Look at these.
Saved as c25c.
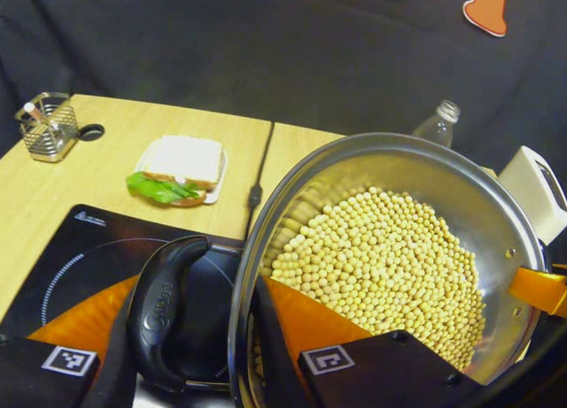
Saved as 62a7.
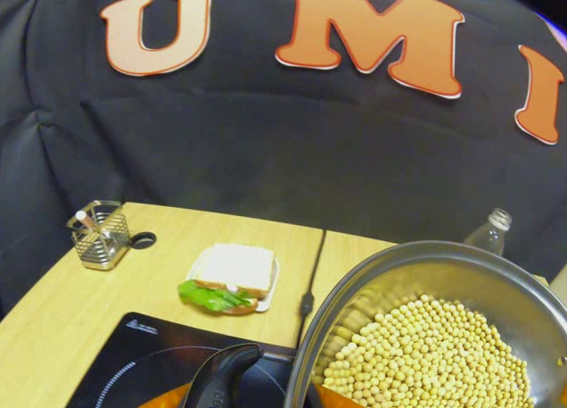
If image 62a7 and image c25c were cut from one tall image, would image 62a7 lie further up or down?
up

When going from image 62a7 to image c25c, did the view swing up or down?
down

